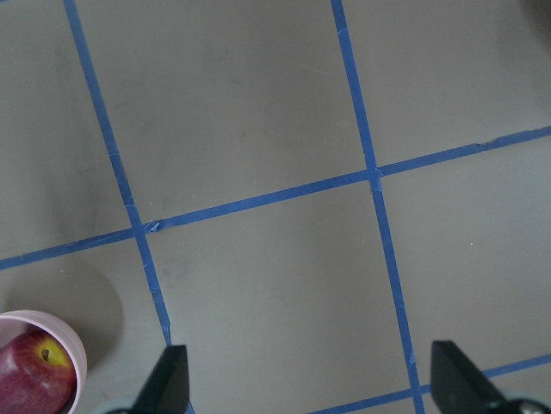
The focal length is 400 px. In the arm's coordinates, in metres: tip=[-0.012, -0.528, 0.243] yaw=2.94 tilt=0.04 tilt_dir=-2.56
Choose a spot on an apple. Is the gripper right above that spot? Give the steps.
Apple: pixel (37, 370)
Spot straight below the gripper: (285, 249)
Error right in the picture ≈ -0.218 m
Error up in the picture ≈ -0.089 m
Picture right, in the arm's axes = (cos(yaw), sin(yaw)) = (cos(2.94), sin(2.94)) = (-0.980, 0.200)
Picture up, in the arm's axes = (-sin(yaw), cos(yaw)) = (-0.200, -0.980)
Move = error right × picture right + error up × picture up = -0.218 × (-0.980, 0.200) + (-0.089) × (-0.200, -0.980) = (0.231, 0.044) m
New position = tip + move = (-0.012, -0.528) + (0.231, 0.044) = (0.219, -0.484) m
Distance to move = √(0.231² + 0.044²) = 0.235 m
Lined up (within 0.02 m)? 0.235 ≥ 0.02, so no
